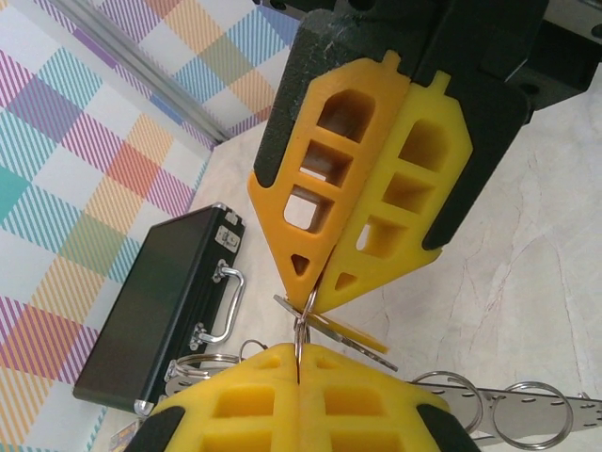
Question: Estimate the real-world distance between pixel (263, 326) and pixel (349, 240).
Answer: 38.3 centimeters.

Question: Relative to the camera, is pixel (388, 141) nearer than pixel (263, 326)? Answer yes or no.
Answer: Yes.

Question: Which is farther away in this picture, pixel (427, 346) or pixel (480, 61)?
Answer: Pixel (427, 346).

